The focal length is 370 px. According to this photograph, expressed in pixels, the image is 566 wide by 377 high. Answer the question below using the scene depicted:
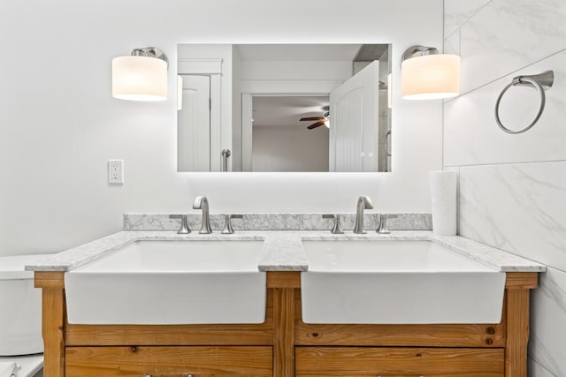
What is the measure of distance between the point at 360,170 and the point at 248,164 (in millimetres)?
496

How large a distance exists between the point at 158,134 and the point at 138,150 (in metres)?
0.11

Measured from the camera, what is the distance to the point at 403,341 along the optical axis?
100 cm

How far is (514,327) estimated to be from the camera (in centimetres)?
100

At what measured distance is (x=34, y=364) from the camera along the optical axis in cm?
142

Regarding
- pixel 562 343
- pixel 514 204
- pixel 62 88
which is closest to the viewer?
pixel 562 343

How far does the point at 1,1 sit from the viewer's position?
5.25 feet

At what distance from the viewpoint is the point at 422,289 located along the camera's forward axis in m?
0.96

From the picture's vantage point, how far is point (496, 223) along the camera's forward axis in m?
1.21

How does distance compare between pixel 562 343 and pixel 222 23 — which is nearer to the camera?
pixel 562 343

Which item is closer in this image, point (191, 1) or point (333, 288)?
point (333, 288)

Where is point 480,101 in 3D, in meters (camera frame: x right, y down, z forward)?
(0.70, -0.31, 1.31)

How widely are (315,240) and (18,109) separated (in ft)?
4.60

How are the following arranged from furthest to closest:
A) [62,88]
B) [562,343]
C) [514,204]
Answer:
1. [62,88]
2. [514,204]
3. [562,343]

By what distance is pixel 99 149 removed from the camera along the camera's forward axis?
162 cm

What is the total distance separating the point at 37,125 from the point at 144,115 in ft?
1.52

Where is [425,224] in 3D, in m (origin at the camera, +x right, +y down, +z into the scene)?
(0.62, 0.16, 1.61)

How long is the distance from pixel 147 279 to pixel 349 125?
1.06 meters

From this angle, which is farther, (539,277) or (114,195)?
(114,195)

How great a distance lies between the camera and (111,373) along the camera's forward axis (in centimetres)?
100

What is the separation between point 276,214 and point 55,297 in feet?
2.84

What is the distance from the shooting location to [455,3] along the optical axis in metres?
1.50

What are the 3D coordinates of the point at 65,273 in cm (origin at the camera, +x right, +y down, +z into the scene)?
(-57, 22, 97)
